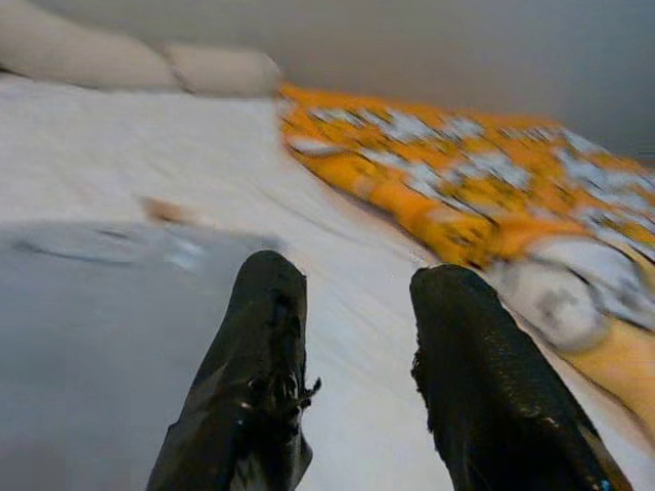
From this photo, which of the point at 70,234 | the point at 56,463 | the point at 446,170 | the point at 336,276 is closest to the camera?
the point at 56,463

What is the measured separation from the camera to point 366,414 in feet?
1.112

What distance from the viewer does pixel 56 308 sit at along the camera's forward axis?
0.194 metres

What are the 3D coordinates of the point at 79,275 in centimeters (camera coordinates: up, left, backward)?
(-1.6, 12.5, -21.5)

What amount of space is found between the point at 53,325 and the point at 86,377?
30 mm

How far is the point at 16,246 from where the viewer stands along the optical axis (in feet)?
0.744

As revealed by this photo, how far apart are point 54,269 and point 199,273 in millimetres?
75

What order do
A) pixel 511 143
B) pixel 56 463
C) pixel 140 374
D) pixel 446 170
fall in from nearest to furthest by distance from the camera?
pixel 56 463, pixel 140 374, pixel 446 170, pixel 511 143

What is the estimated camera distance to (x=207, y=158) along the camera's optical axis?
2.416ft

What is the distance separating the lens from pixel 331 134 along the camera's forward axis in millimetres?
884

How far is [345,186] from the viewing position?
67.1 cm

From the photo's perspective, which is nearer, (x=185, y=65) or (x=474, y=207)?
(x=474, y=207)

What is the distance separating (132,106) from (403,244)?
688mm

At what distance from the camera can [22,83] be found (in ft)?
3.113

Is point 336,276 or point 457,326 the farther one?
point 336,276

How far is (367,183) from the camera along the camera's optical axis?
64.3cm

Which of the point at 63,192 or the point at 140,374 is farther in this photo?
the point at 63,192

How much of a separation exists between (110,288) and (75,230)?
2.44 inches

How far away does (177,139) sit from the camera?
0.787 meters

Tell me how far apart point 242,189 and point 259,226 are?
0.112m

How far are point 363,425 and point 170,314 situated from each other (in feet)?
0.615

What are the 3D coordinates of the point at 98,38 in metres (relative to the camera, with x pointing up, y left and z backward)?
(0.500, 0.549, -1.018)

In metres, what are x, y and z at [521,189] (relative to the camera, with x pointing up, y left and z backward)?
(0.099, -0.359, -0.765)
